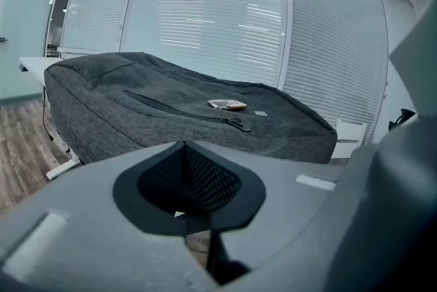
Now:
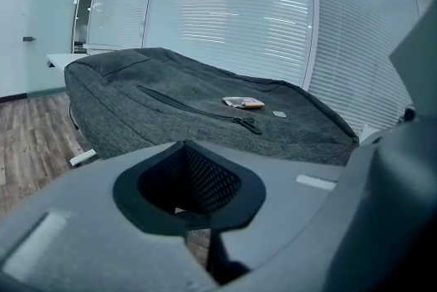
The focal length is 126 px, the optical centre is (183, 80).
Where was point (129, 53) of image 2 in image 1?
[112, 56]
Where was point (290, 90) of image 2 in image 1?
[267, 92]
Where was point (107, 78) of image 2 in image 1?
[92, 82]
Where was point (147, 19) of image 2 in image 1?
[125, 23]
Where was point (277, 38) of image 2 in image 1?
[253, 44]
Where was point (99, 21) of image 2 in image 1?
[74, 23]
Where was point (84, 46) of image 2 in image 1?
[58, 49]
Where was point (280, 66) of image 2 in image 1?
[255, 70]
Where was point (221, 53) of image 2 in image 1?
[200, 59]
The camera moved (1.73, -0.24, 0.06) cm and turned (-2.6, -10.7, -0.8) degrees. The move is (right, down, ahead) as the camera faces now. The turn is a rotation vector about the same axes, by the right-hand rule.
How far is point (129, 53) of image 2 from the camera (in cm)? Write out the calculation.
In image 1: (112, 56)
Lens distortion: too large to triangulate
Depth by eye ≈ 24.4 cm
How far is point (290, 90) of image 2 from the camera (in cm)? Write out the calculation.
In image 1: (267, 92)
Lens distortion: too large to triangulate
Depth by eye ≈ 24.2 cm
